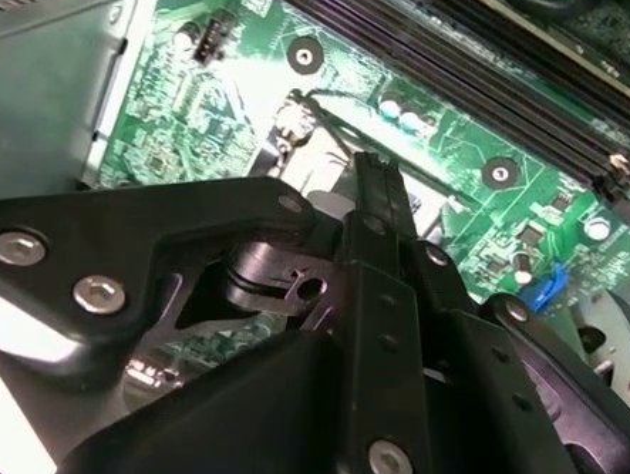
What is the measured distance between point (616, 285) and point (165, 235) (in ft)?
0.569

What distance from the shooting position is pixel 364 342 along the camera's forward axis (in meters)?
0.081

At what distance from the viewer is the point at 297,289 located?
12.0cm

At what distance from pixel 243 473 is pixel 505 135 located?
0.145 meters

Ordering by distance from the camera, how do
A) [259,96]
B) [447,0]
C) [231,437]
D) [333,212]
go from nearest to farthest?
[231,437]
[333,212]
[447,0]
[259,96]

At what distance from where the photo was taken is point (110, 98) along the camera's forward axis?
207 millimetres

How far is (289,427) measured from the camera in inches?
2.80

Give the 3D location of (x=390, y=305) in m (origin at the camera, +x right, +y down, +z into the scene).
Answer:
(0.012, 0.011, 0.093)

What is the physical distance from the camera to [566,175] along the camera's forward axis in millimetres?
179

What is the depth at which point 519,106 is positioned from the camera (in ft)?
0.556

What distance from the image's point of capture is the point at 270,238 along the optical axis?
10.9cm

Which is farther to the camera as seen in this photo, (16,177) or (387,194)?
(16,177)

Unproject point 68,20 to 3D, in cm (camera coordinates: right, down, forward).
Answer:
(-6.8, -6.0, 15.4)

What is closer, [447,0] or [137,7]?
[447,0]

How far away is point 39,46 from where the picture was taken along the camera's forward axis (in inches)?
5.74

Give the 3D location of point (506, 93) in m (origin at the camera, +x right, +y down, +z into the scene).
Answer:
(0.059, -0.044, 0.169)

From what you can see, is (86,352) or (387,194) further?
(387,194)

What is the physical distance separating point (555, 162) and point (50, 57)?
0.505ft

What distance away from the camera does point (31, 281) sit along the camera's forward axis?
0.227 feet

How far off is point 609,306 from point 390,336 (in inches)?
4.51

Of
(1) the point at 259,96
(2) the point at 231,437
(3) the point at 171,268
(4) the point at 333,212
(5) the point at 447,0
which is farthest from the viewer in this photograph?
(1) the point at 259,96

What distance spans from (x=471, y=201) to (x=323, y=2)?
8.3 centimetres
